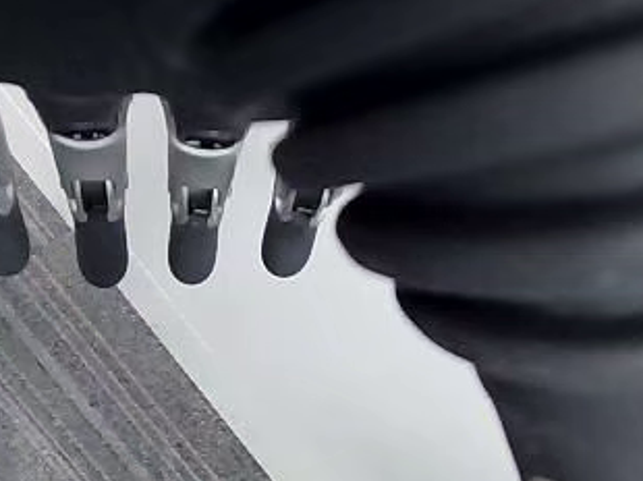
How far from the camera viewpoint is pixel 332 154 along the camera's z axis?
0.071 meters

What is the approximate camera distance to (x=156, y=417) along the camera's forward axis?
707 millimetres

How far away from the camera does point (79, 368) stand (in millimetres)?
697

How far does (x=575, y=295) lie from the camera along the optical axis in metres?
0.068

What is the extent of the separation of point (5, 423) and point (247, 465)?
28.5cm

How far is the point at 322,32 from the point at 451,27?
0.012 metres

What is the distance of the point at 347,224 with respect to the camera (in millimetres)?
80

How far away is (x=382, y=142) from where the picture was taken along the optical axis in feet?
0.221

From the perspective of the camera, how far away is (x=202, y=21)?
6.7 cm

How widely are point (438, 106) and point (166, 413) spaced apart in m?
0.713

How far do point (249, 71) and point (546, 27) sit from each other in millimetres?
29

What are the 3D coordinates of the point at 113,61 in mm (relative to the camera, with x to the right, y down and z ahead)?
(-24, -21, 75)

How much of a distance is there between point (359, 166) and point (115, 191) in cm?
10.3

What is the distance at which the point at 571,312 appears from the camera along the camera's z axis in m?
0.070

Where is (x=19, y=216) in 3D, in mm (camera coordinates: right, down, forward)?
(-72, -6, 146)

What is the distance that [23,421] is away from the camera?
0.653 metres

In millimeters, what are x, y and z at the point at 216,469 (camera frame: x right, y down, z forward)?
(-125, 273, 709)
